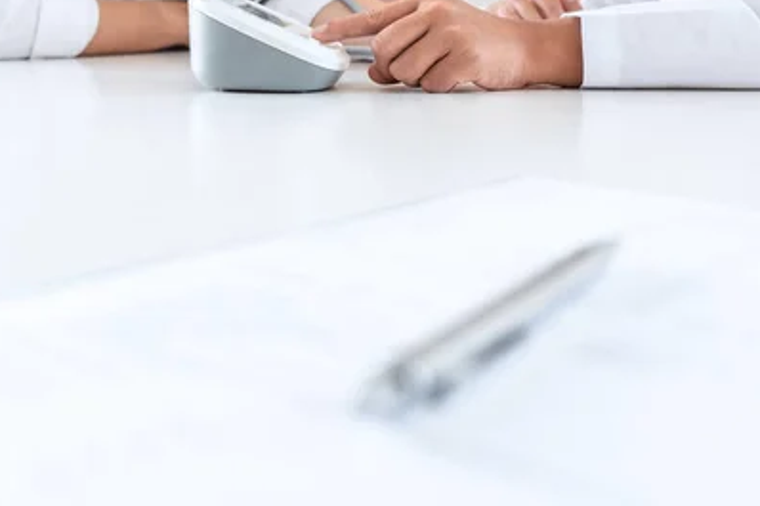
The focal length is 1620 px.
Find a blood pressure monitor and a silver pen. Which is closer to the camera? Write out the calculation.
Blood pressure monitor: pixel (256, 48), depth ≈ 104.9 cm
Silver pen: pixel (482, 337), depth ≈ 63.3 cm
Comparison: 63.3 < 104.9
Answer: silver pen
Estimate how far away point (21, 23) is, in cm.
137.9
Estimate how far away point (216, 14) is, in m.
1.051
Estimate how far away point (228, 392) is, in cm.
62.7
